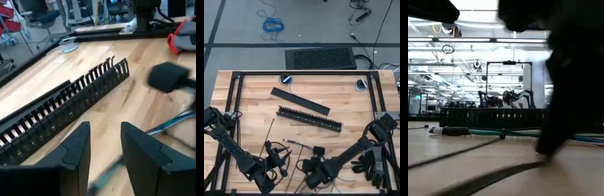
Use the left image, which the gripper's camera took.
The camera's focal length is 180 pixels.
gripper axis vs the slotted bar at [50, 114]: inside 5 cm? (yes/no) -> no
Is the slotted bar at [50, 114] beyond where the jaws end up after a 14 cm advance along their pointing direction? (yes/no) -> yes
